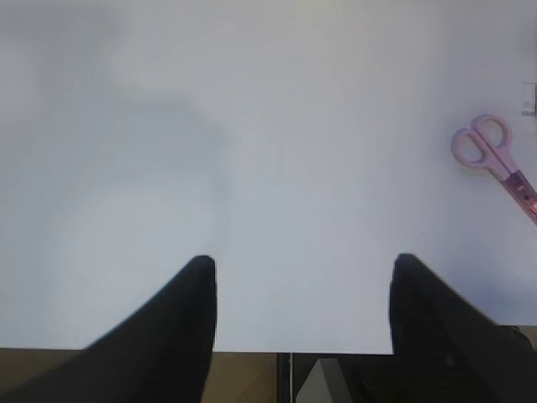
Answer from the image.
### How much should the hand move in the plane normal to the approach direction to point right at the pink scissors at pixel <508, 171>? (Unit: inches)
7.1 right, then 2.9 down

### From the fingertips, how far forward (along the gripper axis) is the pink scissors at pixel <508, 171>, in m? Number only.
0.266

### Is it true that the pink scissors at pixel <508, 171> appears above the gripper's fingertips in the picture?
yes

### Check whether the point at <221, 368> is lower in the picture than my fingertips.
yes

